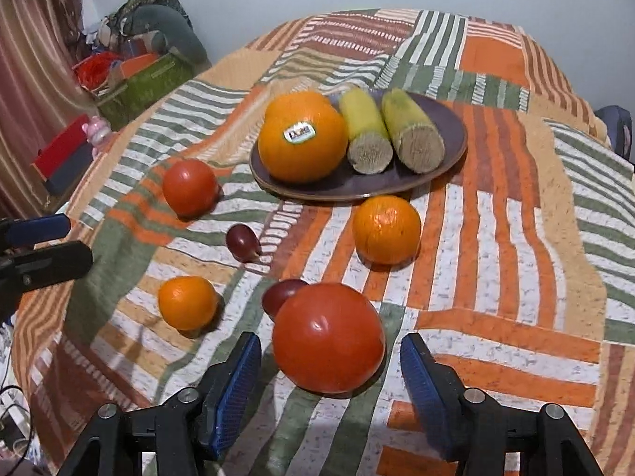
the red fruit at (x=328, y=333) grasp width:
4.5 centimetres
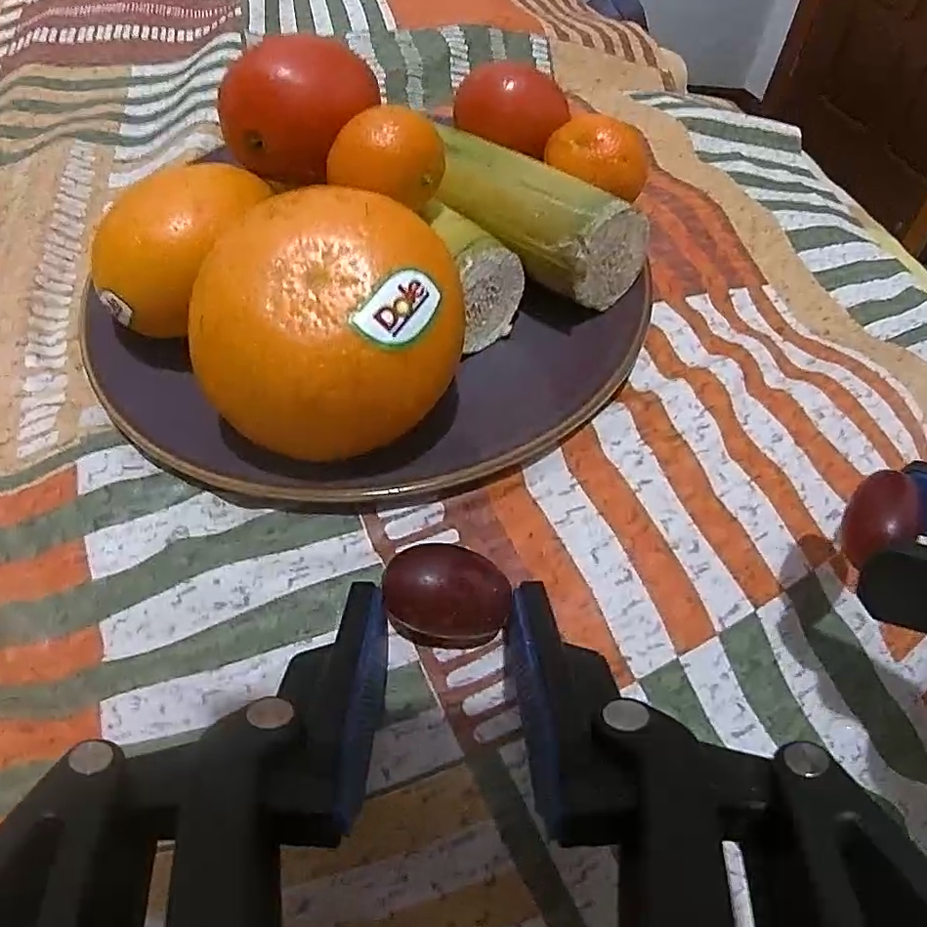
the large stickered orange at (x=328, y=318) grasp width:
6.1 centimetres
